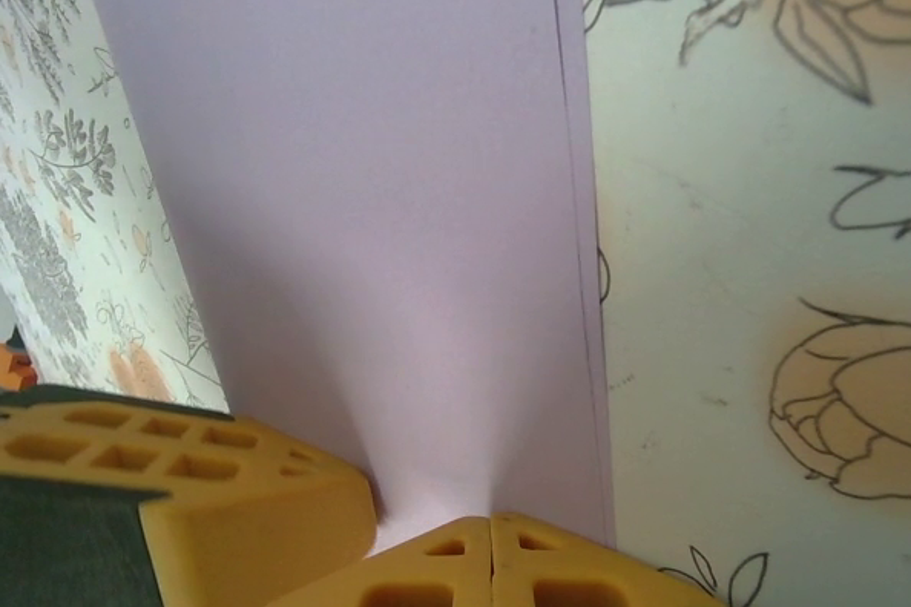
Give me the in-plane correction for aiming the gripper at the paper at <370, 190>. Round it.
Left 2 cm / up 5 cm
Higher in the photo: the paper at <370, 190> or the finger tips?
The paper at <370, 190>
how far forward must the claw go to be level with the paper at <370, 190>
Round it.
2 cm
